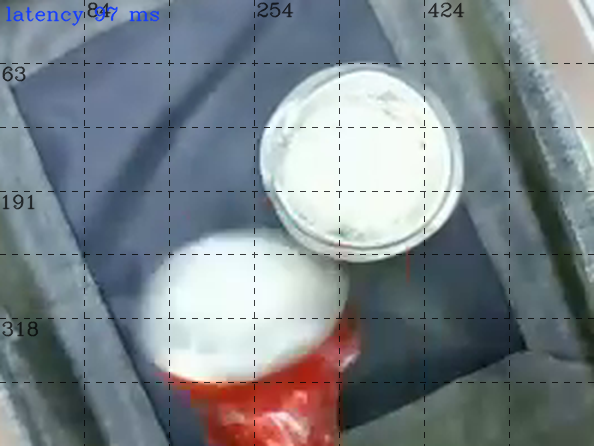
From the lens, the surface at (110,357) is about 0.34 meters away.
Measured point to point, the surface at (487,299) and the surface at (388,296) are 0.04 meters apart.
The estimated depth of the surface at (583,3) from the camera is 0.49 meters.
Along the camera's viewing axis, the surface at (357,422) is 0.34 meters out.
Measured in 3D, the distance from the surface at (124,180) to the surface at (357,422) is 0.15 meters.
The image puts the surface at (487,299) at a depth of 0.34 meters.
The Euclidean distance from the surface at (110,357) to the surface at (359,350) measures 0.11 meters.
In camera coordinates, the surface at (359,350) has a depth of 0.34 meters.
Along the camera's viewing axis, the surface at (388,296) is 0.34 meters out.
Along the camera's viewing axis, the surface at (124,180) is 0.35 meters out.
